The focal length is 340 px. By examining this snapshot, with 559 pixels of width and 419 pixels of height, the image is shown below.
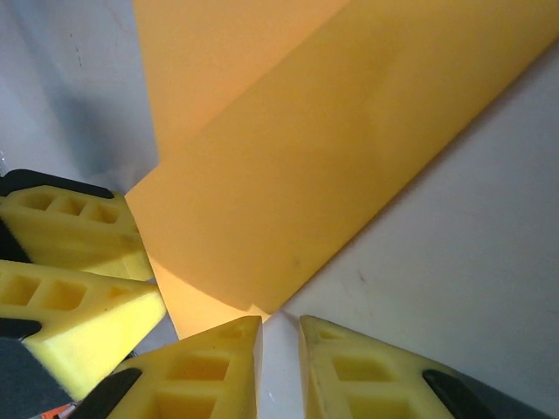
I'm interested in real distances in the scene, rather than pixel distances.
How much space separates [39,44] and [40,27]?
1.1 centimetres

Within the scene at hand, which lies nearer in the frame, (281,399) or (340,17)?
(340,17)

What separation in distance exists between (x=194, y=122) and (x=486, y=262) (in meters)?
0.070

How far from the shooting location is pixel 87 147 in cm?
16.0

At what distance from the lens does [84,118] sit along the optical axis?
0.147m

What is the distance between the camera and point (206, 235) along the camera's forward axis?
0.094 m

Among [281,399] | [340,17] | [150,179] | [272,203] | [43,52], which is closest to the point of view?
[340,17]

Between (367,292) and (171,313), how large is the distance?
80 millimetres

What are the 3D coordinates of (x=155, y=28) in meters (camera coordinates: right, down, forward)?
(-0.030, -0.044, 0.083)

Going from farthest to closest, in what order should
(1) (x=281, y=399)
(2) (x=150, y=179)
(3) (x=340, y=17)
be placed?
(1) (x=281, y=399) > (2) (x=150, y=179) > (3) (x=340, y=17)

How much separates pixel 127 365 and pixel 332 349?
41 millimetres

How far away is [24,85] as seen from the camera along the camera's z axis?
196 millimetres

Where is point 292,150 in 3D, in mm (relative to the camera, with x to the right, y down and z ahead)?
(3, -11, 66)

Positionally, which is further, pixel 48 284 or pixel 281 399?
pixel 281 399

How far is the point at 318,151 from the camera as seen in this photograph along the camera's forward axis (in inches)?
2.47

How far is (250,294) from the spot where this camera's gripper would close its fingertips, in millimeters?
14

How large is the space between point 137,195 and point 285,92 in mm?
61

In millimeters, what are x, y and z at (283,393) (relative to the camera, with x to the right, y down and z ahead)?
(2, 65, 120)

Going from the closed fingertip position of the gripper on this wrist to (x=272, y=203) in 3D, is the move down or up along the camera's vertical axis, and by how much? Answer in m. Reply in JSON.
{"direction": "up", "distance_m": 0.035}

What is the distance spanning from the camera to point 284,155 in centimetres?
6.8

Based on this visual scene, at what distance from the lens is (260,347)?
94 millimetres

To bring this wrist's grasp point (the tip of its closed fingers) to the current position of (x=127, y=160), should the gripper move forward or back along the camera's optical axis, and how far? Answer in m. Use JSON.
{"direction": "forward", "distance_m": 0.037}

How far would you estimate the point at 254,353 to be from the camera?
0.250 feet

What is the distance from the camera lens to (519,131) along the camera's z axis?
0.041 metres

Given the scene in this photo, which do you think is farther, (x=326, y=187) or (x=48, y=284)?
(x=48, y=284)

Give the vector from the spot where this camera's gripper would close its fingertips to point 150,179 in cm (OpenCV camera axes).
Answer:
(-3.7, -4.2, 0.2)
